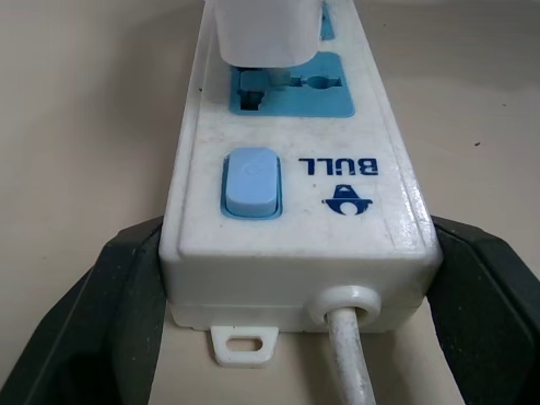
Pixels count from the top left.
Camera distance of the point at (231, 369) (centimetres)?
9.9 cm

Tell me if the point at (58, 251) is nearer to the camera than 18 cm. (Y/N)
Y

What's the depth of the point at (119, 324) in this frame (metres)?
0.065 m

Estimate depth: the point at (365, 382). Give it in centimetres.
8.6 cm

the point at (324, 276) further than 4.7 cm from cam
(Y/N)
Y

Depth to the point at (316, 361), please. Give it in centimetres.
10.2 cm

